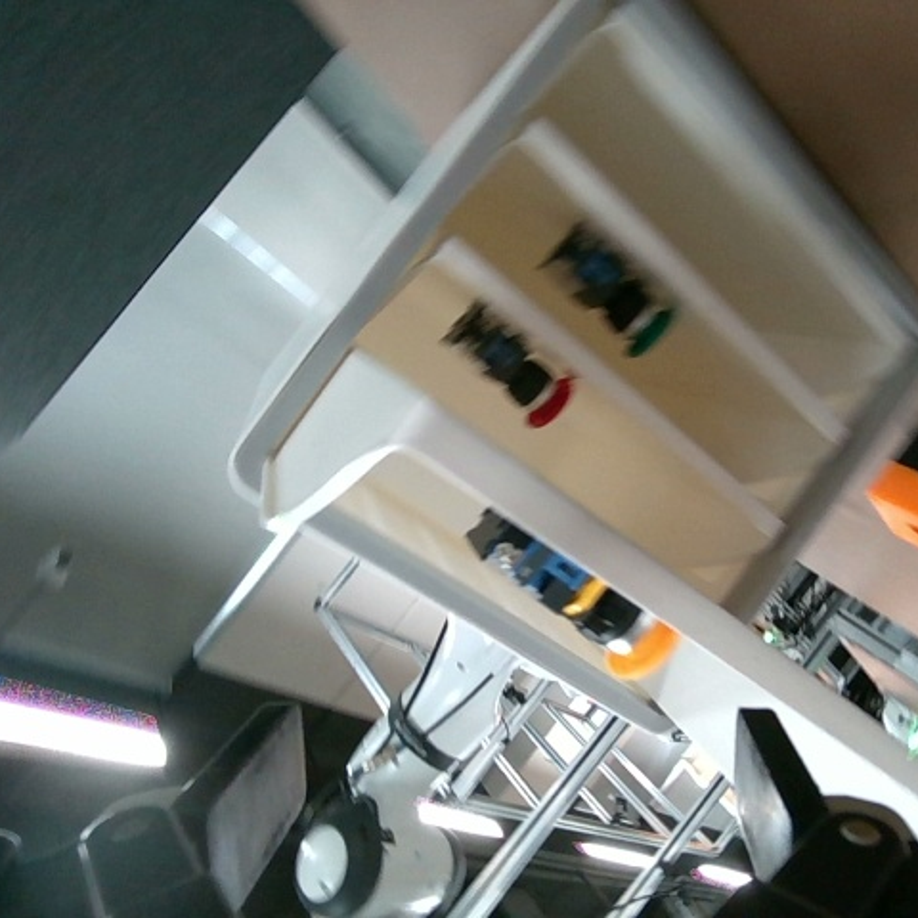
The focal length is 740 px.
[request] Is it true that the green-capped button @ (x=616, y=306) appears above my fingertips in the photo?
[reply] yes
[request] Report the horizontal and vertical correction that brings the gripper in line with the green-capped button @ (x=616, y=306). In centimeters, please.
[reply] right by 3.9 centimetres; up by 13.0 centimetres
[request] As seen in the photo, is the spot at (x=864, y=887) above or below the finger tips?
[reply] below
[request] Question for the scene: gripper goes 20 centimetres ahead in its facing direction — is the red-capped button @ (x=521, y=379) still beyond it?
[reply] yes
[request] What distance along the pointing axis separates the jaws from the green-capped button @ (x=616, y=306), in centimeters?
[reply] 26.9 centimetres
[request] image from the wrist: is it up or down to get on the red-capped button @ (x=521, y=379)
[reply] up
